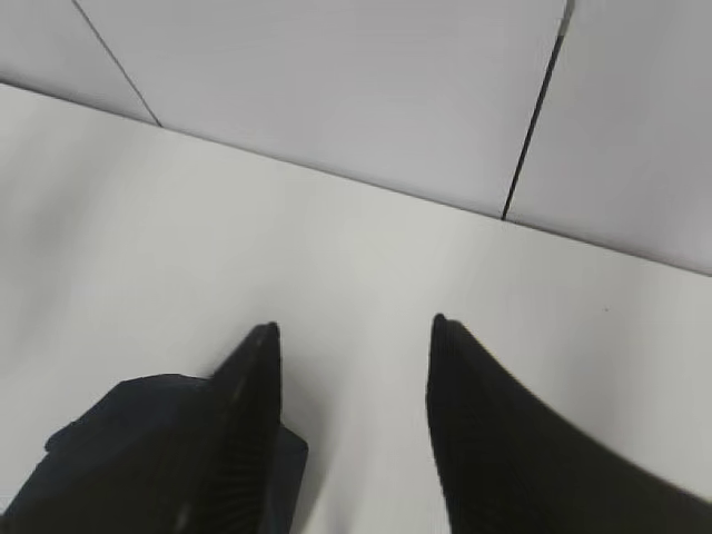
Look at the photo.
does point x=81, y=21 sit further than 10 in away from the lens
yep

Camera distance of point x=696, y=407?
~18.1 in

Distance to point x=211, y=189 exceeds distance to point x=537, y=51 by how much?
~10.4 in

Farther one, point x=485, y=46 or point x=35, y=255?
point x=35, y=255

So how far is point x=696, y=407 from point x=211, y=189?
~20.0 in

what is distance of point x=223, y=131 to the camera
~23.8 in

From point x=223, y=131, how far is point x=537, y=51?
~14.7 in

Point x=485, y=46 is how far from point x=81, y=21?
~14.9 in

